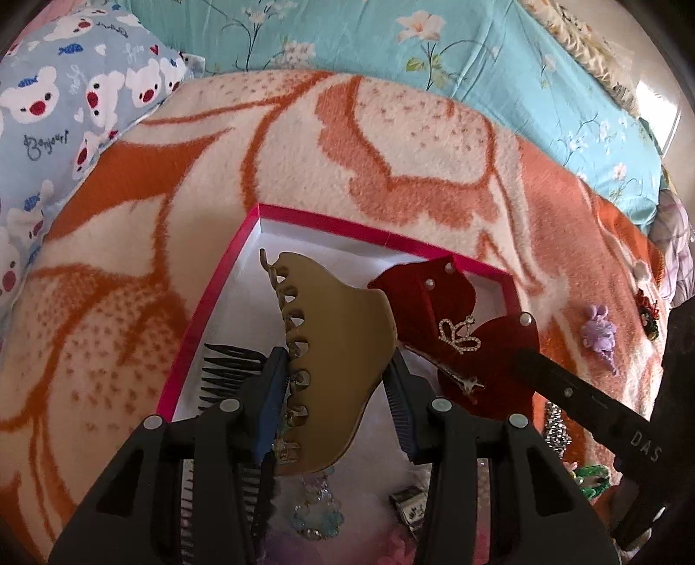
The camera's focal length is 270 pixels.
How far away does the point at (x=408, y=399) sit from the point where this was shot, in mm? Answer in JSON.
Answer:
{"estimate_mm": 82}
How far away does the point at (x=295, y=263) sit from the point where this was shot, in mm? Answer in JSON.
Answer:
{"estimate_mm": 137}
How far away does the point at (x=253, y=287) sit from the point where this was shot, in mm? Answer in JSON.
Answer:
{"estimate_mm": 170}
How far away does the point at (x=333, y=74) sit from the point where this was shot, in mm? Answer in JSON.
Answer:
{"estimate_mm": 274}
